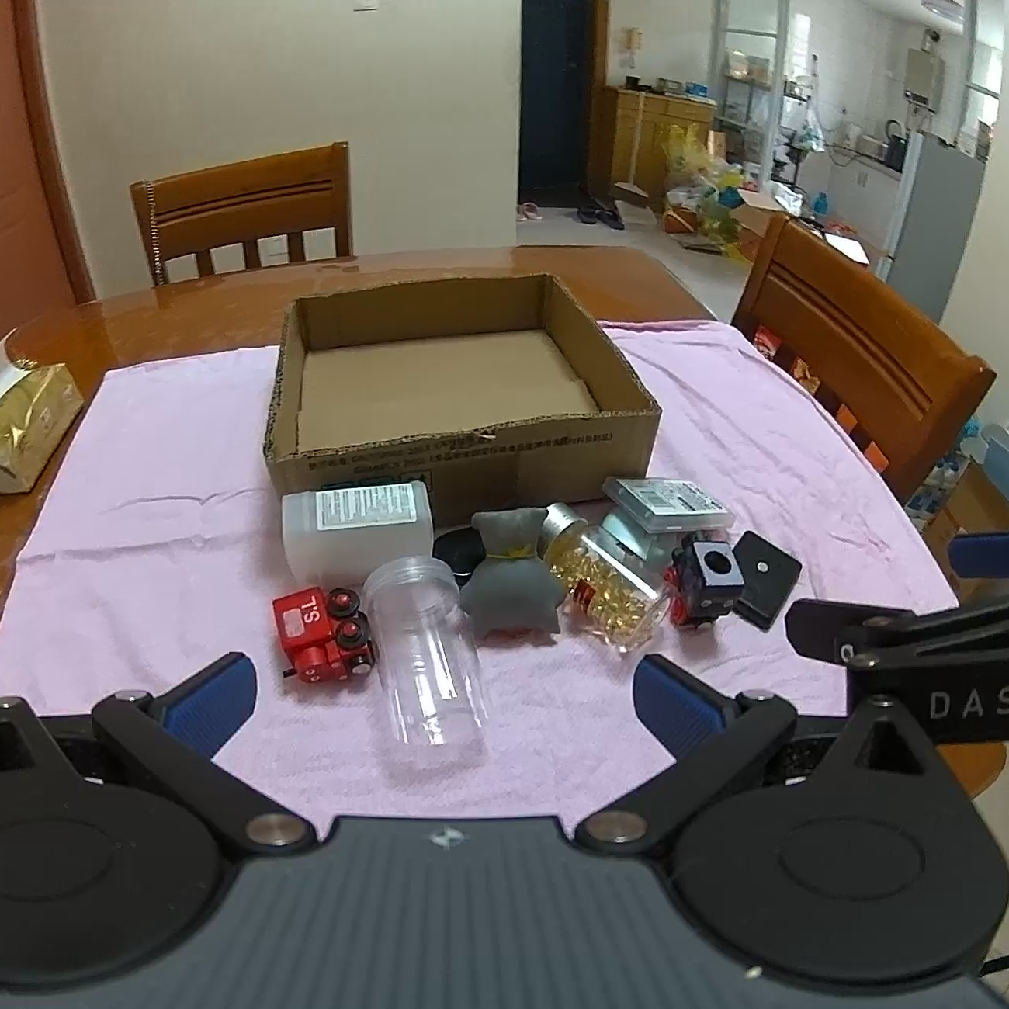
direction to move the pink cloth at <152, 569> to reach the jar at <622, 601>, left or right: right
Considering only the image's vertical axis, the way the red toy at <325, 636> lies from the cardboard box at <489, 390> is down.
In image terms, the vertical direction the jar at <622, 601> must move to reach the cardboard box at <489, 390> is up.
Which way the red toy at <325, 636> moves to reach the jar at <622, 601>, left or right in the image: right.
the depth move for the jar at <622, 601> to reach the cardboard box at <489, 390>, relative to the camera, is farther
